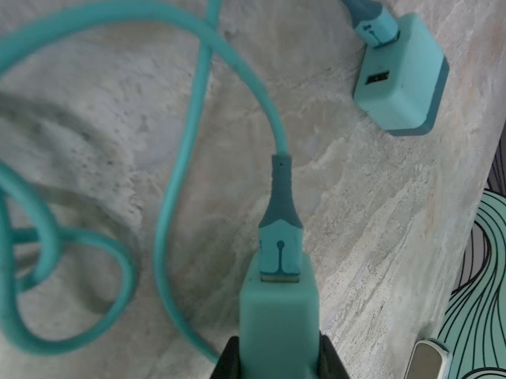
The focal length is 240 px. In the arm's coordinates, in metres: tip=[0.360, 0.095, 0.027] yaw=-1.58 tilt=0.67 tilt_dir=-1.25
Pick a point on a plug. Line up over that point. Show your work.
Plug: pixel (404, 72)
Going straight down, the gripper lands at: (274, 348)
Offset right in the image ≈ 0.077 m
Offset up in the image ≈ 0.101 m
Image right, in the arm's axes = (cos(yaw), sin(yaw)) = (cos(-1.58), sin(-1.58)) = (-0.009, -1.000)
Image up, in the arm's axes = (-sin(yaw), cos(yaw)) = (1.000, -0.009)
Move = offset right · image right + offset up · image up = 0.077 · (-0.009, -1.000) + 0.101 · (1.000, -0.009) = (0.100, -0.078) m
Target = tip + move = (0.360, 0.095) + (0.100, -0.078) = (0.460, 0.017) m
Distance to move = √(0.100² + (-0.078)²) = 0.127 m
Lined up before the move (within 0.02 m)? 0.127 ≥ 0.02, so no
